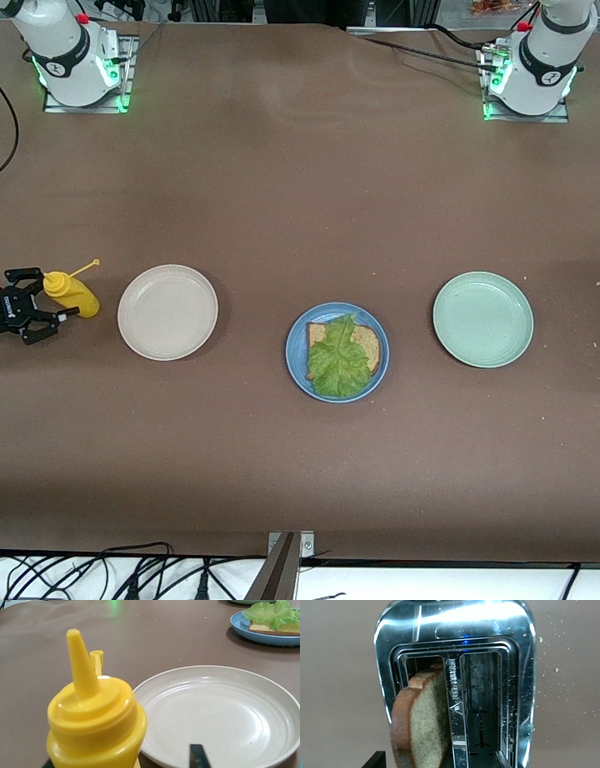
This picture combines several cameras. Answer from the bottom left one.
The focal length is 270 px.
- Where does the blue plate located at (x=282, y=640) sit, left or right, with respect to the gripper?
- right
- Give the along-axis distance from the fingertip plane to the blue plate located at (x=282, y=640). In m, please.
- 0.322 m
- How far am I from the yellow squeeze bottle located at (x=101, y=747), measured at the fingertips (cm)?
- 6.4 cm
